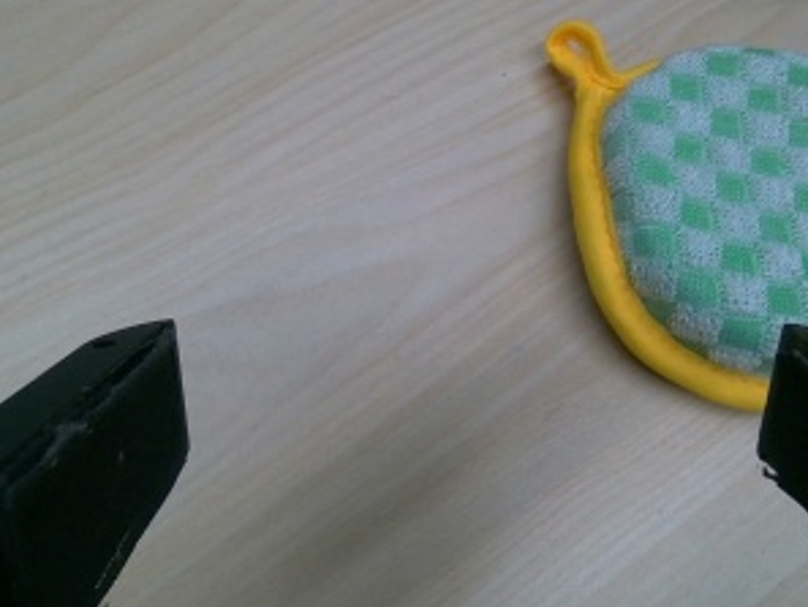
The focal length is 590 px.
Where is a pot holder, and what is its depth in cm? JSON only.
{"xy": [782, 210], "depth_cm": 16.7}
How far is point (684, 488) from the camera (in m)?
0.170
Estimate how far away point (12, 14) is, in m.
0.197
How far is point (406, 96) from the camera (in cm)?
20.2
